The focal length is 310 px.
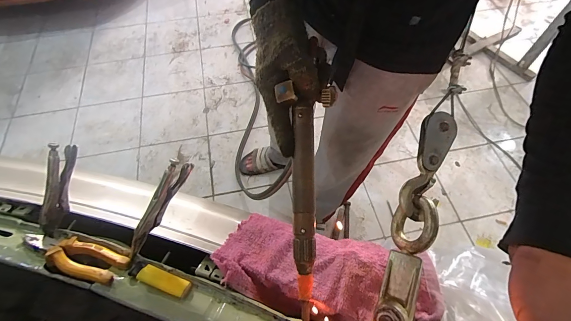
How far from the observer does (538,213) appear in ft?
0.824

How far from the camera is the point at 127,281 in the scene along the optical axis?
404 mm

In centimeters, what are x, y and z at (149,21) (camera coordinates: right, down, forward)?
(-90.1, -92.1, 202.7)

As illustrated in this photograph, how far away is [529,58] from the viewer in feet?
5.187

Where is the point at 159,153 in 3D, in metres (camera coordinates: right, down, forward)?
(-0.580, -0.031, 1.410)

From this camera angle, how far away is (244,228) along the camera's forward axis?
1.635ft

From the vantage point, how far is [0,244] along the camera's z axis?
0.440m

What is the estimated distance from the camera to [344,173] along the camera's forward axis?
0.765 meters

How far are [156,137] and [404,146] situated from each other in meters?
1.156

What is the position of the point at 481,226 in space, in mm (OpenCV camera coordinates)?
(766, 259, 1193)

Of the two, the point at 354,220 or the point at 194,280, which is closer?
the point at 194,280

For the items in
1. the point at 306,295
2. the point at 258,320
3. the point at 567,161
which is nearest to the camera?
the point at 567,161

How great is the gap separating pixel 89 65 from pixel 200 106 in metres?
0.851

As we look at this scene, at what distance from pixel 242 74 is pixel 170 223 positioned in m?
1.312

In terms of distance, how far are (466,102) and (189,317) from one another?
1.638 metres

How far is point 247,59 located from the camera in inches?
67.96

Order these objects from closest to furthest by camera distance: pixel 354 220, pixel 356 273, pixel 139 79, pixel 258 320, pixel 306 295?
pixel 306 295 < pixel 258 320 < pixel 356 273 < pixel 354 220 < pixel 139 79

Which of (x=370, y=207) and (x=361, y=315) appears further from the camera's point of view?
(x=370, y=207)

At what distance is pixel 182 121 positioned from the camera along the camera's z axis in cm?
151.3

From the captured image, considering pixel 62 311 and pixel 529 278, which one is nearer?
pixel 529 278

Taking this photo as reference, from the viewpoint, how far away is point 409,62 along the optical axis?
455mm

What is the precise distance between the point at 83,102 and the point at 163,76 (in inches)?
17.99

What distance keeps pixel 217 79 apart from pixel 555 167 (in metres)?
1.591
